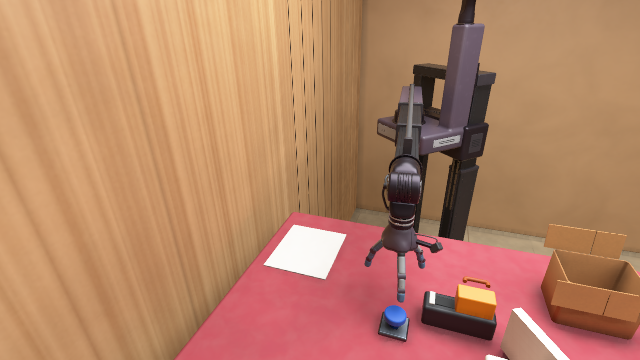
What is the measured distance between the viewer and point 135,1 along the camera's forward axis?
65.0 cm

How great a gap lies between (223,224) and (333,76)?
3.918 feet

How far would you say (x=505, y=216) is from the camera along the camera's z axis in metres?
2.60

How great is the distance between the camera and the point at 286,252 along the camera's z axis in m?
1.06

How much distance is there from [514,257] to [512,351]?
0.40 metres

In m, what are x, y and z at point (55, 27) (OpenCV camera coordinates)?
(-0.422, -0.244, 0.523)

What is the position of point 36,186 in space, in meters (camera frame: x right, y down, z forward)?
(-0.456, 0.010, 0.527)

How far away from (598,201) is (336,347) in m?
2.51

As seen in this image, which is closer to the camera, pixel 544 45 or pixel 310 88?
pixel 310 88

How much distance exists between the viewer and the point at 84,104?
1.909 ft

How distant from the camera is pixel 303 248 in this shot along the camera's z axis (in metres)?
1.07

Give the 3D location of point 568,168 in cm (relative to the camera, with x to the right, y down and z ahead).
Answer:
(174.6, -8.1, 230.2)

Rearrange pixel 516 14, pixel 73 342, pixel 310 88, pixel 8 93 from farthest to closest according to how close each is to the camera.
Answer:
pixel 516 14
pixel 310 88
pixel 73 342
pixel 8 93

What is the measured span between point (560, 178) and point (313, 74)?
197.2 centimetres

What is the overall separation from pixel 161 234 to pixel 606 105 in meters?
2.62

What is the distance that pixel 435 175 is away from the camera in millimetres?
2648

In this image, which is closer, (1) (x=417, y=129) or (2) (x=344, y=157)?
(1) (x=417, y=129)

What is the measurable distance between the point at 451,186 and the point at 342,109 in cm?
87.1

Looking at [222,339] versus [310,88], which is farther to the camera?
[310,88]

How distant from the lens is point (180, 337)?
35.89 inches

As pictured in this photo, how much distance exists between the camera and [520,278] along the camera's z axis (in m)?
0.94

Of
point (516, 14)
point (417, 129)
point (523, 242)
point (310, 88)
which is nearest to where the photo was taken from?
point (417, 129)

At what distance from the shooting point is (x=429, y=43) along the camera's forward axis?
2.27 m
